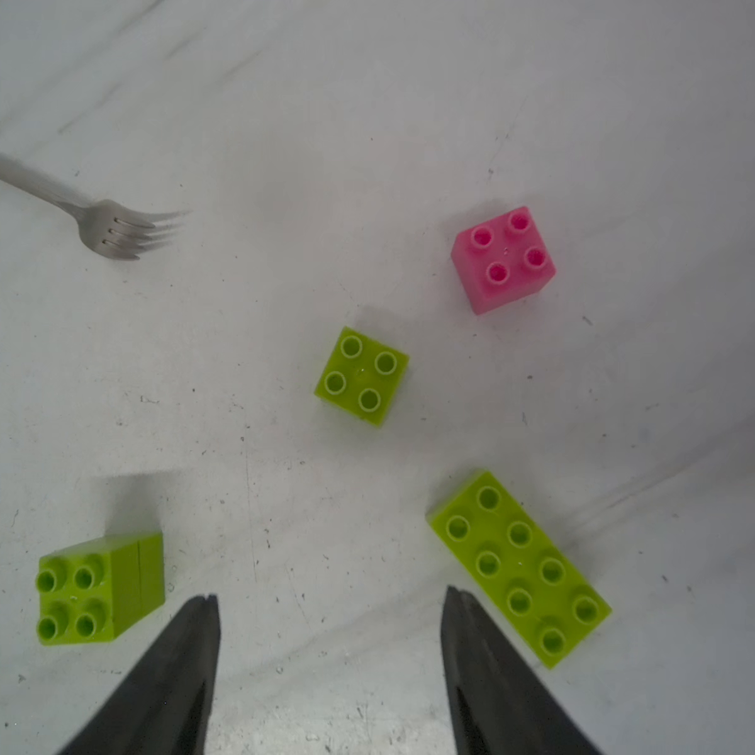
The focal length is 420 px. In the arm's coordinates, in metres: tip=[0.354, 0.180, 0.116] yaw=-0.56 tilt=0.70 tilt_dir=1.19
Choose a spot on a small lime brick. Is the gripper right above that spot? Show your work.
Small lime brick: at (98, 583)
Going straight down, the gripper lands at: (363, 550)
Error right in the image ≈ -0.098 m
Error up in the image ≈ -0.009 m
Image right, in the arm's axes = (cos(yaw), sin(yaw)) = (cos(-0.56), sin(-0.56)) = (0.847, -0.531)
Image up, in the arm's axes = (-sin(yaw), cos(yaw)) = (0.531, 0.847)
Move = error right × image right + error up × image up = -0.098 × (0.847, -0.531) + (-0.009) × (0.531, 0.847) = (-0.088, 0.044) m
Target = tip + move = (0.354, 0.180) + (-0.088, 0.044) = (0.266, 0.224) m
Length of the move = √((-0.088)² + 0.044²) = 0.098 m
Lined up (within 0.02 m)? 0.098 ≥ 0.02, so no
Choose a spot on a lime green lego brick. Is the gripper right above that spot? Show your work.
Lime green lego brick: at (542, 593)
Going straight down, the gripper lands at: (363, 550)
Error right in the image ≈ 0.070 m
Error up in the image ≈ -0.010 m
Image right, in the arm's axes = (cos(yaw), sin(yaw)) = (cos(-0.56), sin(-0.56)) = (0.847, -0.531)
Image up, in the arm's axes = (-sin(yaw), cos(yaw)) = (0.531, 0.847)
Move = error right × image right + error up × image up = 0.070 × (0.847, -0.531) + (-0.010) × (0.531, 0.847) = (0.054, -0.046) m
Target = tip + move = (0.354, 0.180) + (0.054, -0.046) = (0.408, 0.134) m
Length of the move = √(0.054² + (-0.046)²) = 0.071 m
Lined up (within 0.02 m)? 0.071 ≥ 0.02, so no
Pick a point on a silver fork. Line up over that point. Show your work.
Silver fork: at (119, 231)
Going straight down, the gripper lands at: (363, 550)
Error right in the image ≈ -0.132 m
Error up in the image ≈ 0.152 m
Image right, in the arm's axes = (cos(yaw), sin(yaw)) = (cos(-0.56), sin(-0.56)) = (0.847, -0.531)
Image up, in the arm's axes = (-sin(yaw), cos(yaw)) = (0.531, 0.847)
Move = error right × image right + error up × image up = -0.132 × (0.847, -0.531) + 0.152 × (0.531, 0.847) = (-0.031, 0.199) m
Target = tip + move = (0.354, 0.180) + (-0.031, 0.199) = (0.323, 0.379) m
Length of the move = √((-0.031)² + 0.199²) = 0.201 m
Lined up to begin with (within 0.02 m)? 0.201 ≥ 0.02, so no
